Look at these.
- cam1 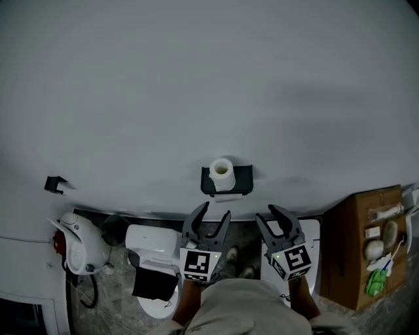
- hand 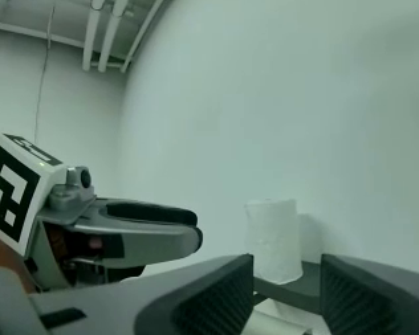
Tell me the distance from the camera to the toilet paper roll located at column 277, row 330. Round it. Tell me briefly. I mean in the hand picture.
Around 19 centimeters.
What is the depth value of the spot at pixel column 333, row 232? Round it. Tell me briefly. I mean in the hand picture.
Approximately 22 centimeters.
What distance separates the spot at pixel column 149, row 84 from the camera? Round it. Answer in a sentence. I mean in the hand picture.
It's about 116 centimeters away.
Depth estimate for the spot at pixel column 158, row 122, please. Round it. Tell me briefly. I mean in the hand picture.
89 centimeters or so.
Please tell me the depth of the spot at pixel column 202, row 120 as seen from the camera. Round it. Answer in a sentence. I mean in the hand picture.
It's about 55 centimeters away.
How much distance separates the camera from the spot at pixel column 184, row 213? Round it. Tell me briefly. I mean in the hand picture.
About 23 centimeters.
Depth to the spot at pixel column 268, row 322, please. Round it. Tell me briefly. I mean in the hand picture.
Around 20 centimeters.
